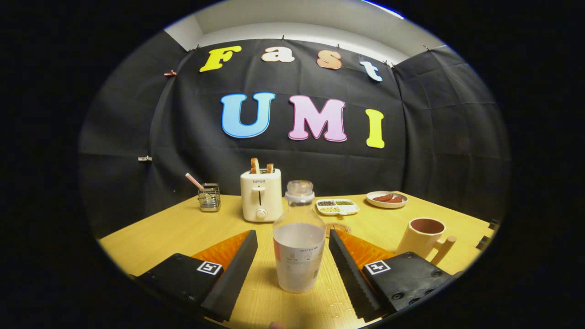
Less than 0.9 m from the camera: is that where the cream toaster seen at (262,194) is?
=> yes
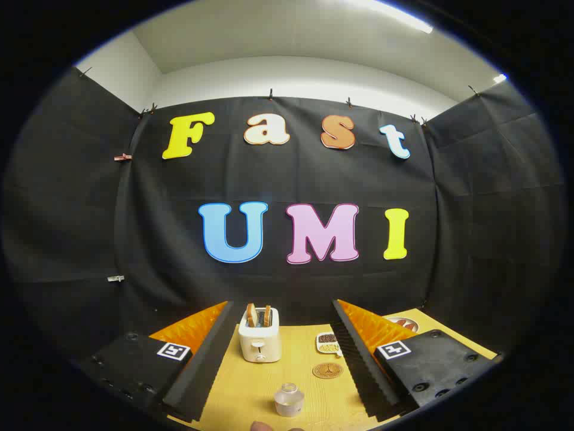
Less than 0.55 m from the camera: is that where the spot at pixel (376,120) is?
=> no
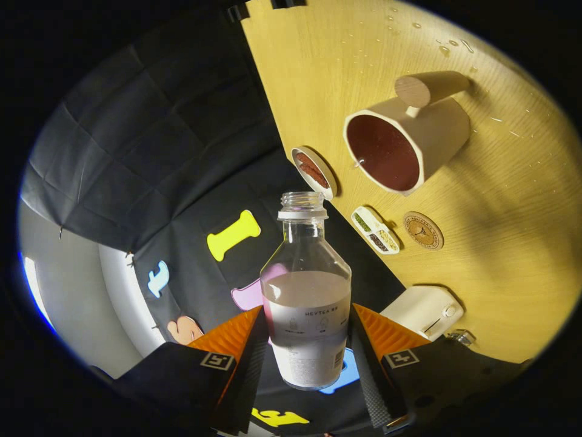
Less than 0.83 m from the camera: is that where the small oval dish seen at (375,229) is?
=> yes
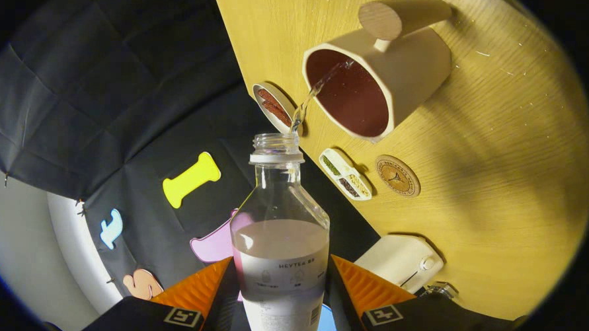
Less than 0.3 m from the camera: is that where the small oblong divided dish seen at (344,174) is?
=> no
